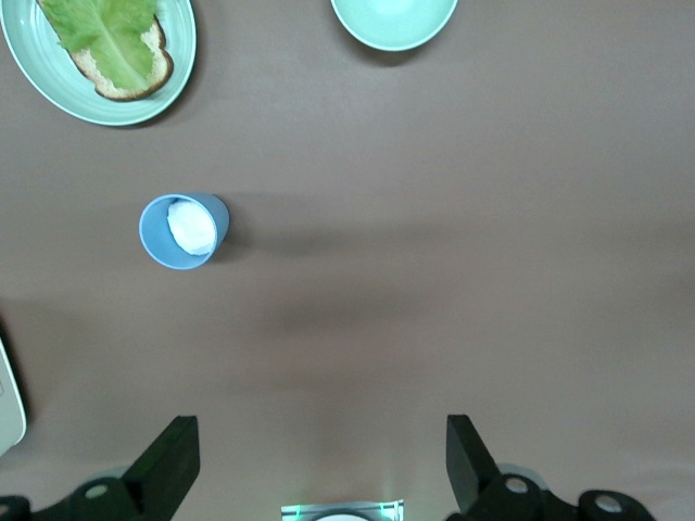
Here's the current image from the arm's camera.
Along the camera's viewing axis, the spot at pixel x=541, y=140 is 519 mm out.
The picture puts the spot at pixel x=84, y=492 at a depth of 103 mm.
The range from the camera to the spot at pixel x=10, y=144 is 496 mm.
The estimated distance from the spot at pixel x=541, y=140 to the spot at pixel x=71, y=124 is 567 mm.
